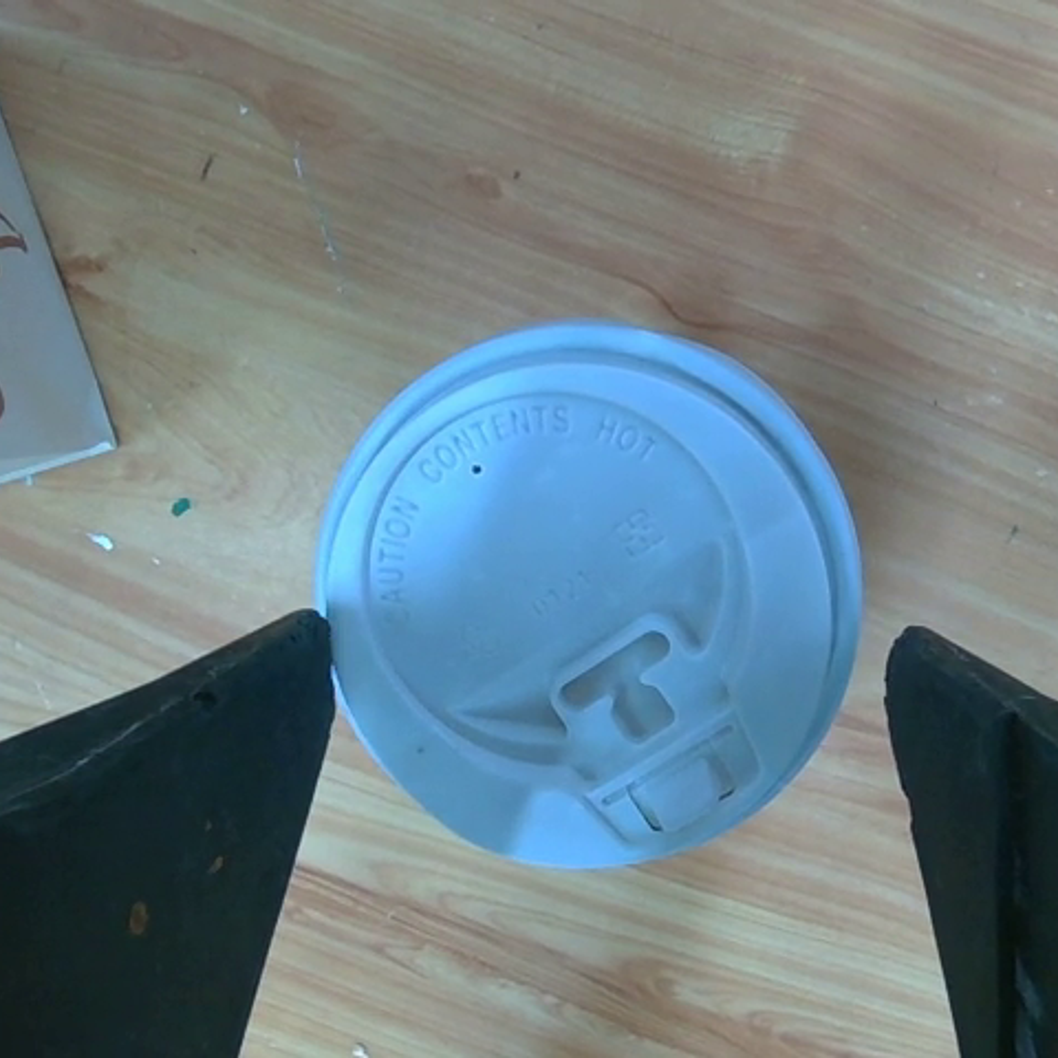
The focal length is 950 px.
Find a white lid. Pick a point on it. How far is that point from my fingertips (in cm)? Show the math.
Where the fingertips would meet: at (607, 638), depth ≈ 14.9 cm
White lid: at (594, 560), depth ≈ 14.0 cm
Forward = object depth − fingertip depth = 14.0 − 14.9 = -0.9 cm
Right of the fingertips ≈ -0.2 cm
Down from the fingertips ≈ -1.2 cm
Straight-line distance = √(forward² + right² + down²) = √((-0.9)² + (-0.2)² + (-1.2)²) = 1.5 cm
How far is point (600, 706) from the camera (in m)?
0.142
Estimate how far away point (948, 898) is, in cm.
11.8
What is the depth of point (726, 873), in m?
0.259
